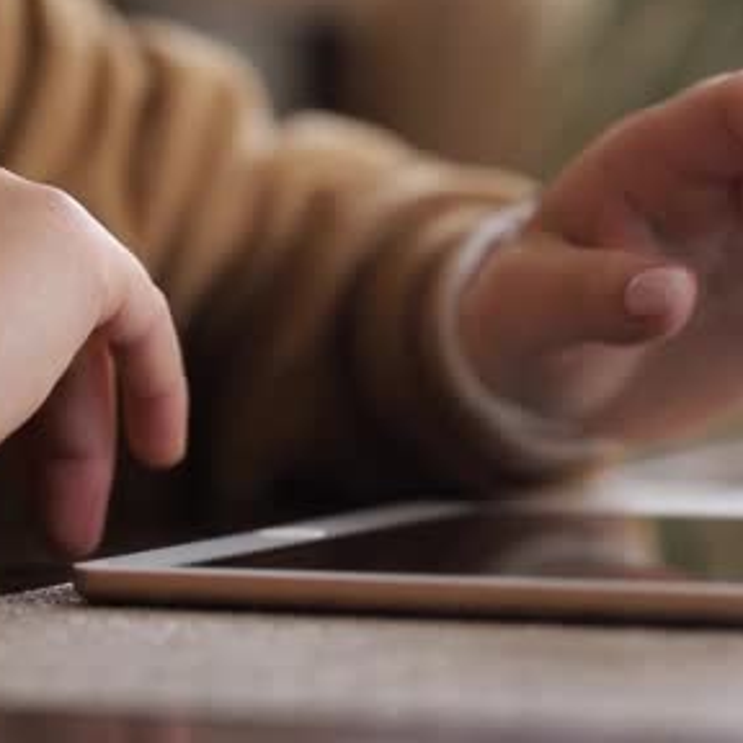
the depth at the sweater cuff at (465, 380)?
Answer: Around 84.9 centimetres
